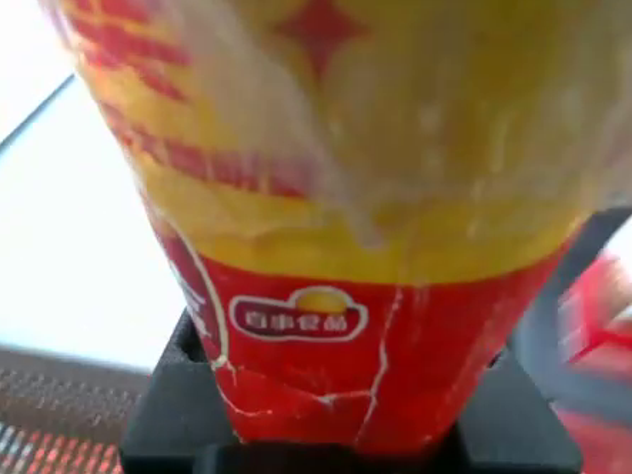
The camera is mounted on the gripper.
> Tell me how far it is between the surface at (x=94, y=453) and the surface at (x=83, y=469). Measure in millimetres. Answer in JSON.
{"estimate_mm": 12}
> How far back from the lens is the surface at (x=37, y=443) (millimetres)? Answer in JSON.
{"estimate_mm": 322}
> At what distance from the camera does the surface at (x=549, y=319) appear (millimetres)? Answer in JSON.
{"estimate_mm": 294}
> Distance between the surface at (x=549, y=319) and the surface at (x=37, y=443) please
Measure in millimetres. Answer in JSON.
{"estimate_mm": 357}
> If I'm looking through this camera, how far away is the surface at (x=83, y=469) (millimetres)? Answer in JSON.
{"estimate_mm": 319}
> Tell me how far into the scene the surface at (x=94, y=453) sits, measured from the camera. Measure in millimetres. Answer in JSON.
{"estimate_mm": 323}
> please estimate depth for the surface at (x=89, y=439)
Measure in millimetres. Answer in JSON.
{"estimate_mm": 323}
